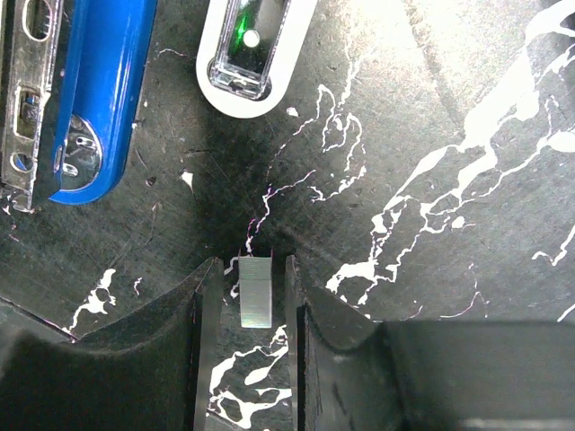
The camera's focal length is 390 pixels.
1. Say whether the arm needs to shift left or right to align with the stapler @ (x=66, y=49). Tell me briefly.
Left, that's it.
2. how far till the fingertips are even with the stapler @ (x=66, y=49)
Tell me briefly.
Around 0.010 meters to go.
